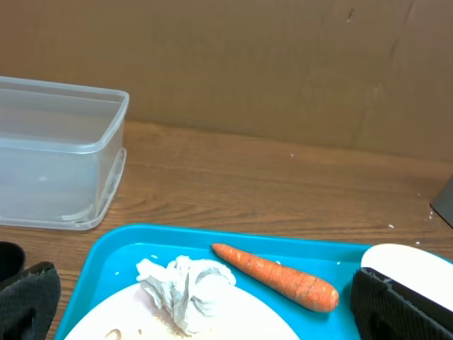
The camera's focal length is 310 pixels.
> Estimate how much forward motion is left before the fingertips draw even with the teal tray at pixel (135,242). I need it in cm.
Roughly 18.6 cm
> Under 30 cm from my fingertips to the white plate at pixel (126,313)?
Yes
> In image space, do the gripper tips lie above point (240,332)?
Yes
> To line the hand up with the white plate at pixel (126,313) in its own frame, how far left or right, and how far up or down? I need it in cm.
Left by 6.4 cm, down by 14.0 cm
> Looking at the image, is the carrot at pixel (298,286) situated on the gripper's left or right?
Right
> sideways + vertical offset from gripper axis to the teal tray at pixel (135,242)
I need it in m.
Left by 0.074 m, down by 0.137 m
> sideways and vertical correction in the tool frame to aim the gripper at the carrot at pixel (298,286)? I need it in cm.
Right by 8.4 cm, down by 14.4 cm
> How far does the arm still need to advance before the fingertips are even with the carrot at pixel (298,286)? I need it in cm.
Roughly 13.2 cm
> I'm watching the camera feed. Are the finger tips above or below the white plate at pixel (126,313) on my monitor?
Above
